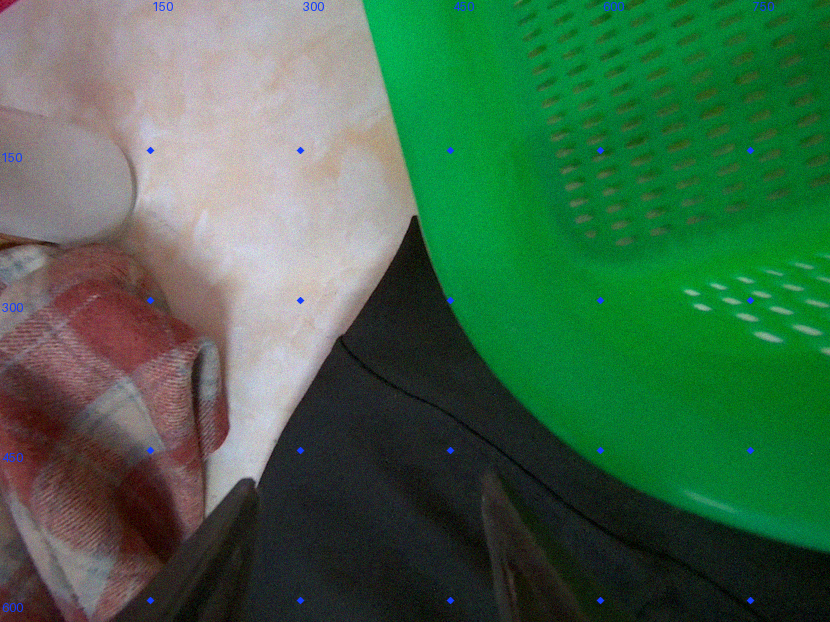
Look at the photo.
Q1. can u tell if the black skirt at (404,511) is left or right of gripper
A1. right

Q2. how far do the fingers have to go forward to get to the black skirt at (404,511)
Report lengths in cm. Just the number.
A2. 4.8

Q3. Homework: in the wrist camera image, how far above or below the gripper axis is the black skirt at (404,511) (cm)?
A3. down: 7.5

